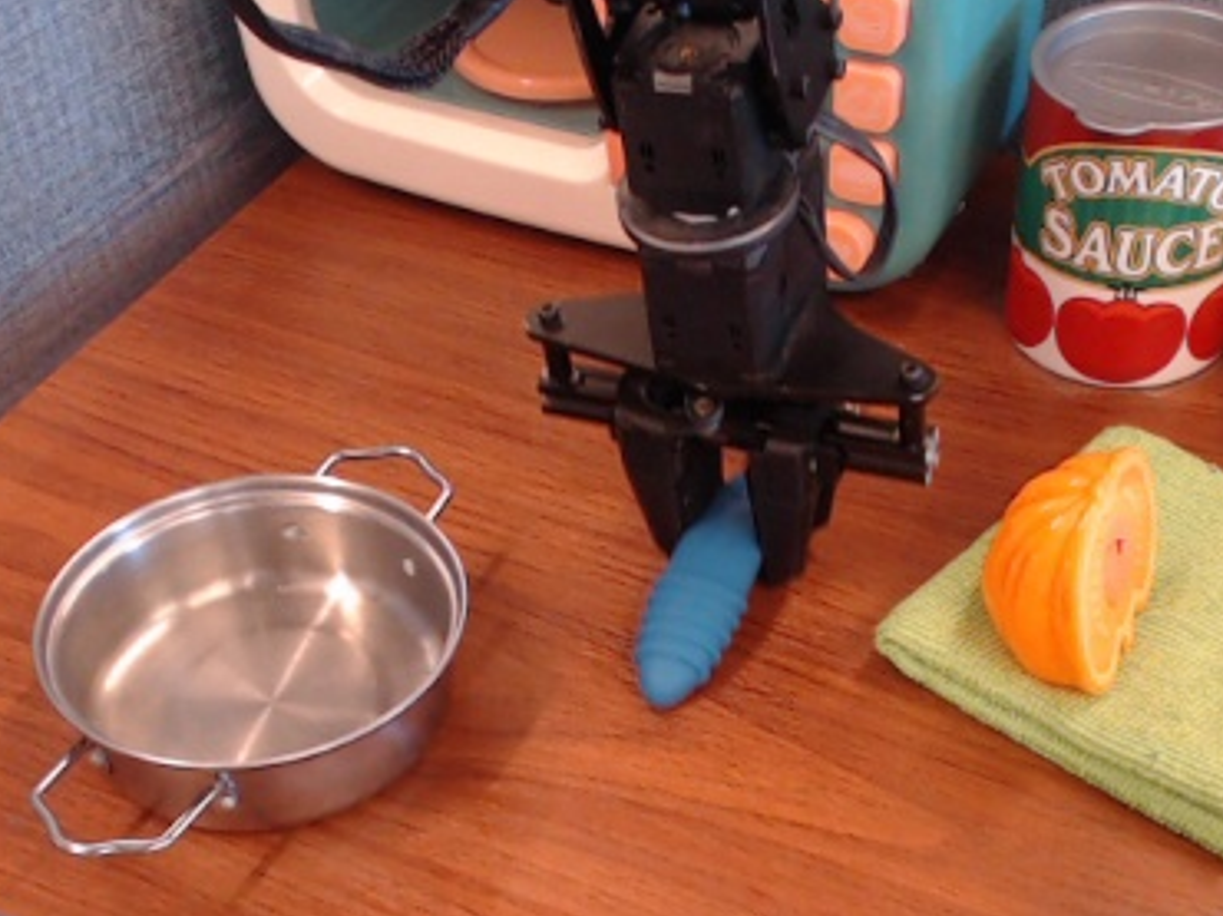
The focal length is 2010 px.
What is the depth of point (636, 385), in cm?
48.1
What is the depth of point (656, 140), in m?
0.416
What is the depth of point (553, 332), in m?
0.480
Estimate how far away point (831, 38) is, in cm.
42.4
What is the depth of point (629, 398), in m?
0.483
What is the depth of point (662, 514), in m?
0.500
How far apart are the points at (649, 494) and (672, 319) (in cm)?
5.6
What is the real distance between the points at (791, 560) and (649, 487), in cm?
3.9
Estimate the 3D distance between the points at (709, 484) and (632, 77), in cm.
13.2
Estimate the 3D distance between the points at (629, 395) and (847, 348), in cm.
5.5
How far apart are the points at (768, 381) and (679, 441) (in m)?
0.033
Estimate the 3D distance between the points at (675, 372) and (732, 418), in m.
0.023
